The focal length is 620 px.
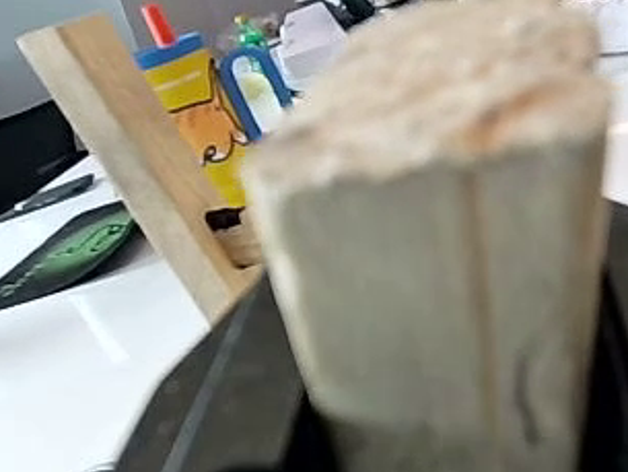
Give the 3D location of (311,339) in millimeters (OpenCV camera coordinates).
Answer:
(0, 10, 62)

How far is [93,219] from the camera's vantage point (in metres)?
0.983

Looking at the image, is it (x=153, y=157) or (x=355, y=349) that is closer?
(x=355, y=349)

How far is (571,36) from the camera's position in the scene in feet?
0.204

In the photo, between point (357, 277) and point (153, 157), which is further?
point (153, 157)

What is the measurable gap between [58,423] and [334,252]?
0.499 m

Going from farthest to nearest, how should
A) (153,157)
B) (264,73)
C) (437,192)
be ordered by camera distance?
1. (264,73)
2. (153,157)
3. (437,192)

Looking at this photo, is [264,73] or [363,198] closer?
[363,198]

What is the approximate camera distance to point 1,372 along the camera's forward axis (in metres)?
0.639

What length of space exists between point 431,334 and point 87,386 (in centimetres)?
52.4

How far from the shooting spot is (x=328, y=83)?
67 mm

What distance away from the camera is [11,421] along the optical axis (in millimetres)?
543

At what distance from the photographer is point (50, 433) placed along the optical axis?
0.500 metres

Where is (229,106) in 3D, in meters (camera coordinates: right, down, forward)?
(-0.075, -0.119, 0.592)

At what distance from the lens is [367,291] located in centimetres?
5.9

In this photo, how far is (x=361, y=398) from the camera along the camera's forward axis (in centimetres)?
6.3

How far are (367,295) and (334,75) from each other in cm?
2.5

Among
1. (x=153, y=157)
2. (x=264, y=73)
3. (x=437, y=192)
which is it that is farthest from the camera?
(x=264, y=73)

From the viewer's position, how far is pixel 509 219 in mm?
53

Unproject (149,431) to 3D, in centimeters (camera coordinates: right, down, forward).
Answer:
(-1.5, 1.8, 6.6)

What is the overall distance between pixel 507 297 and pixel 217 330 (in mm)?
32

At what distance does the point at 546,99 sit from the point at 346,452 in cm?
4.1
